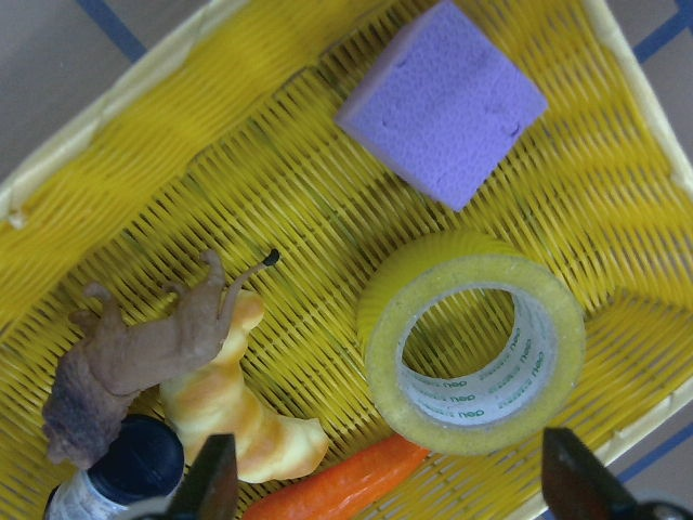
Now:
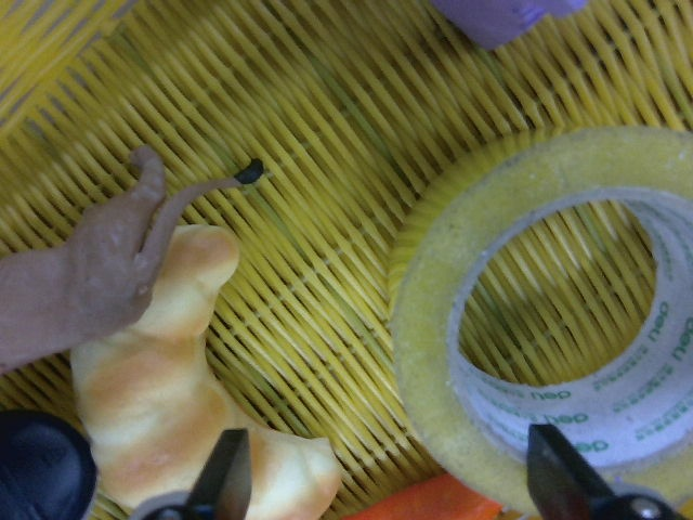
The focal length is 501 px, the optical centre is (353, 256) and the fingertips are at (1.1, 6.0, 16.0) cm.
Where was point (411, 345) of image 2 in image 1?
[376, 365]
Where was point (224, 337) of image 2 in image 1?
[250, 358]
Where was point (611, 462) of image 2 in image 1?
[484, 421]
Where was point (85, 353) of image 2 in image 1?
[176, 377]
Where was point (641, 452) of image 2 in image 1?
[500, 415]
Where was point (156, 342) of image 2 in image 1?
[219, 368]
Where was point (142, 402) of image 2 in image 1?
[213, 404]
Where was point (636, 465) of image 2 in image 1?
[497, 422]
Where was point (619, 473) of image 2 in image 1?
[488, 428]
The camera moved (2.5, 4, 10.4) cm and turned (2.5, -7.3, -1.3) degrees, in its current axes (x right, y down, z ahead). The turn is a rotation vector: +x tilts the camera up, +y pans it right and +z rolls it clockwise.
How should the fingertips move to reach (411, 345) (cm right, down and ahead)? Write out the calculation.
Same point in image 1: (376, 365)
Lens distortion: small
Corrected for the turn = (376, 365) rotated by (-2.5, 7.3, 1.3) degrees = (438, 391)
Disparity in y = 391 - 345 = 46 px
Pixels from centre = 391 - 256 = 135 px
Depth = (focal length × move down - pixels from centre × move ahead) / disparity = (501 × 4 - 135 × 10.4) / 46 = (2004 - 1404) / 46 = 600 / 46 = 13.0 cm
Right of the camera = (x - centre x) × depth / focal length = (411 - 353) × 13.0 / 501 = 1.5 cm
Down from the camera = (y - centre y) × depth / focal length = (345 - 256) × 13.0 / 501 = 2.3 cm
From the fingertips = (right, down, depth) - fingertips = (1.5, 2.3, 13.0) - (1.1, 6.0, 16.0) = (0.4, -3.7, -3.0) cm
Between the fingers? no
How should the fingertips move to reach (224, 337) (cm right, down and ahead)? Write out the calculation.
Same point in image 1: (250, 358)
Lens distortion: small
Corrected for the turn = (250, 358) rotated by (-2.5, 7.3, 1.3) degrees = (312, 377)
Disparity in x = 312 - 224 = 88 px
Pixels from centre = 312 - 353 = -41 px
Depth = (focal length × move right - pixels from centre × move ahead) / disparity = (501 × 2.5 - (-41) × 10.4) / 88 = (1252.5 - (-426.4)) / 88 = 1678.9 / 88 = 19.1 cm
Right of the camera = (x - centre x) × depth / focal length = (224 - 353) × 19.1 / 501 = -4.9 cm
Down from the camera = (y - centre y) × depth / focal length = (337 - 256) × 19.1 / 501 = 3.1 cm
From the fingertips = (right, down, depth) - fingertips = (-4.9, 3.1, 19.1) - (1.1, 6.0, 16.0) = (-6.0, -2.9, 3.1) cm
Between the fingers? no
